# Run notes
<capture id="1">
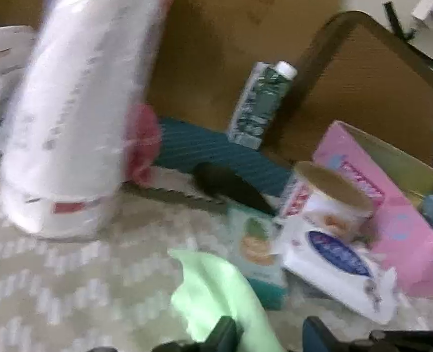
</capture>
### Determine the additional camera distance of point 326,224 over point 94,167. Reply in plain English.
Depth difference is 0.105 m.

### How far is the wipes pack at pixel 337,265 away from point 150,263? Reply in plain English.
About 0.139 m.

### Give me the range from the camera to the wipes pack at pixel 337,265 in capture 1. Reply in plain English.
Looks like 0.266 m.

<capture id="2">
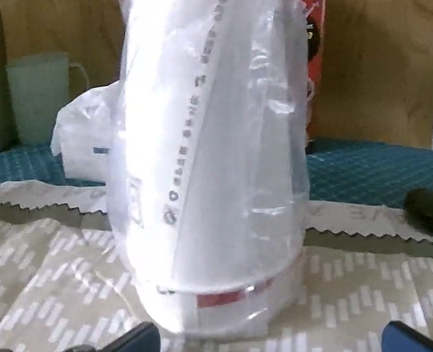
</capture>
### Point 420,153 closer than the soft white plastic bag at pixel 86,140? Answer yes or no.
No.

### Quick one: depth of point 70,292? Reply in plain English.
Depth: 0.182 m.

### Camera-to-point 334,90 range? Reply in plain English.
Somewhere near 0.428 m.

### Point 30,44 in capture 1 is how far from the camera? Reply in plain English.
I'd say 0.342 m.

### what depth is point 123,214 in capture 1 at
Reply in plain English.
I'd estimate 0.263 m.

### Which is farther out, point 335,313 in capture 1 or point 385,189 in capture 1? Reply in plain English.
Point 385,189 in capture 1 is further away.

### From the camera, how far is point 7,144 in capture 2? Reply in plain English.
Looks like 0.406 m.

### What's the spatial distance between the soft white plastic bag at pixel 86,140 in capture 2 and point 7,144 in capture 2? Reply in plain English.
That's roughly 0.197 m.

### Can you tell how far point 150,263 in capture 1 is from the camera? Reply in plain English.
Point 150,263 in capture 1 sits about 0.230 m away.

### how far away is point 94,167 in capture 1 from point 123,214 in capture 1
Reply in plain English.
Looks like 0.065 m.

